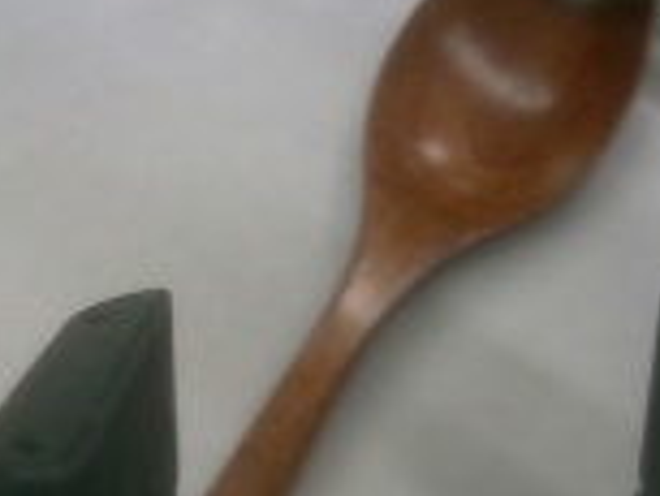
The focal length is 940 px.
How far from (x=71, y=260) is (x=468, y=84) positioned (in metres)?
0.08

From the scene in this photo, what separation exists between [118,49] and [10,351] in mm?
64

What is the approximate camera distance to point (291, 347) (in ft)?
0.52

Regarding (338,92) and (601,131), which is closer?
(601,131)

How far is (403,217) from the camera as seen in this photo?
0.497 feet

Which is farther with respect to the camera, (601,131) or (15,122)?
(15,122)

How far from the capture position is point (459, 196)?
5.93 inches

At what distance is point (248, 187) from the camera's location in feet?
0.56

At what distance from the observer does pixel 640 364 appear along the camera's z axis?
150mm

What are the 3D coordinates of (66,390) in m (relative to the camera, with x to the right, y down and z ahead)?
(-0.022, 0.012, 0.078)

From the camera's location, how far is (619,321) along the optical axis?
0.15 meters

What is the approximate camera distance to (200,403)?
0.16 metres

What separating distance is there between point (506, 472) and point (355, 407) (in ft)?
0.09

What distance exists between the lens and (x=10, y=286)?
0.17m

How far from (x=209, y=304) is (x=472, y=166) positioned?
51 millimetres

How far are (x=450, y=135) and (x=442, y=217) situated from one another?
0.045ft

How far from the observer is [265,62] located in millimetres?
183

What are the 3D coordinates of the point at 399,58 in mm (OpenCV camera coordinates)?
(12, -32, 162)

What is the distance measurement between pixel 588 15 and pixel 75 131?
0.316 feet

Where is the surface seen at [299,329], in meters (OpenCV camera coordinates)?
(-0.005, 0.014, 0.159)
